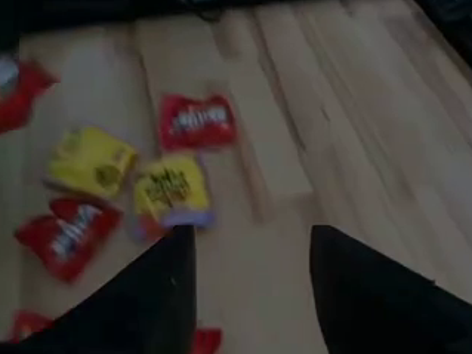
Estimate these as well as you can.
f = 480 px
Find the true width of the yellow candy packet located at [92, 160].
approx. 7.7 centimetres

Compute the norm of the vector from the red candy packet located at [65, 234] to the yellow candy packet located at [92, 160].
approx. 8.5 centimetres

Depth reading at the red candy packet located at [65, 234]?
approx. 40.9 centimetres

Find the distance between the yellow candy packet located at [92, 160] and the camera.
approx. 46.5 centimetres

